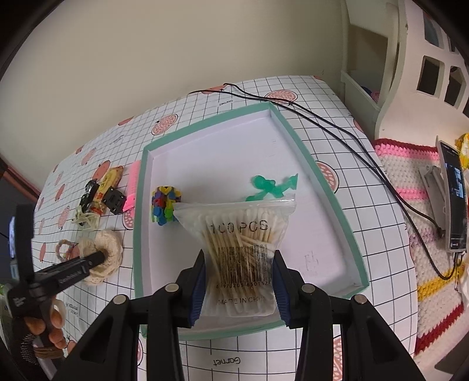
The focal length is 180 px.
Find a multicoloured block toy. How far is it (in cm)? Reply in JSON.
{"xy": [166, 209], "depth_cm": 20.0}
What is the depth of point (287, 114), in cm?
27.8
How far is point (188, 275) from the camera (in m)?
0.089
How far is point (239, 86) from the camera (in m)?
0.362
